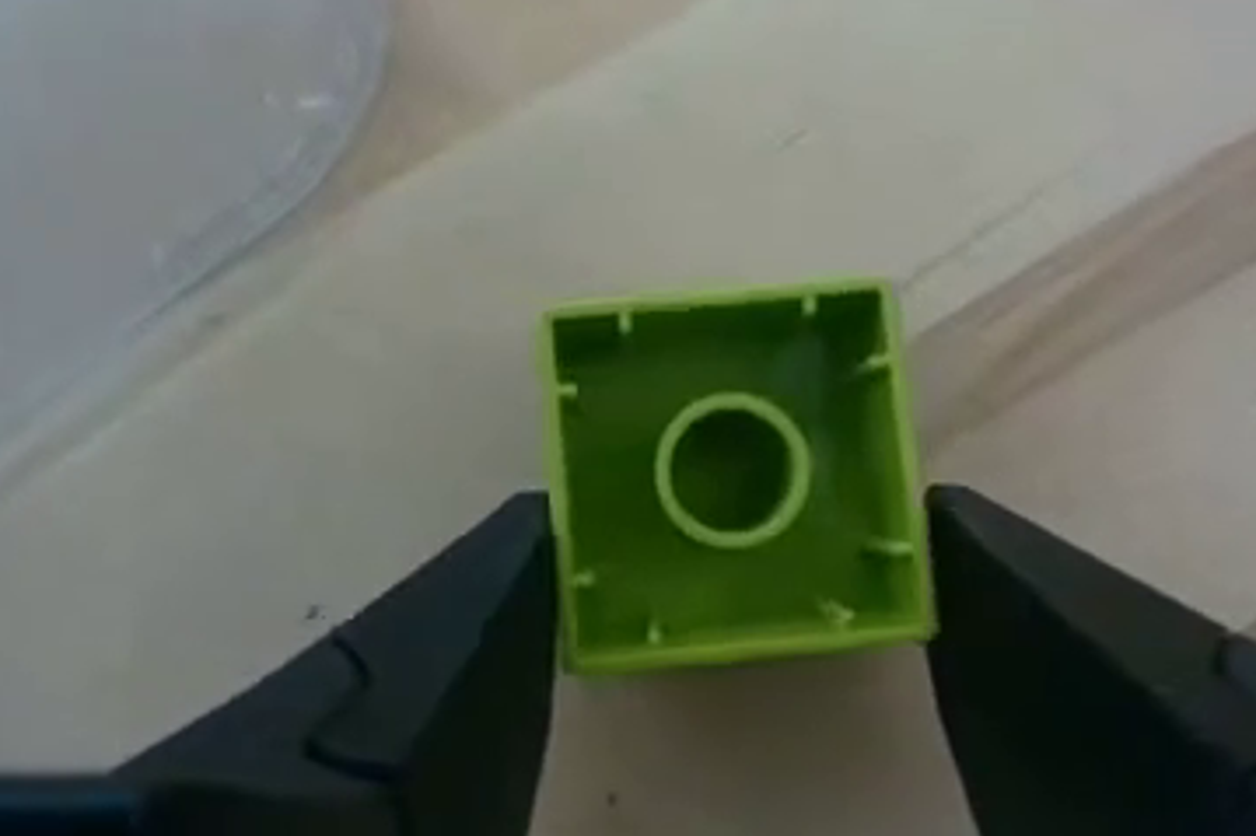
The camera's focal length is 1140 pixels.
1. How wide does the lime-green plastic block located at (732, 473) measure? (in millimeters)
Roughly 32 millimeters.
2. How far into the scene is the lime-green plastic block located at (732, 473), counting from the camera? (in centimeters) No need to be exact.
Roughly 10 centimeters.
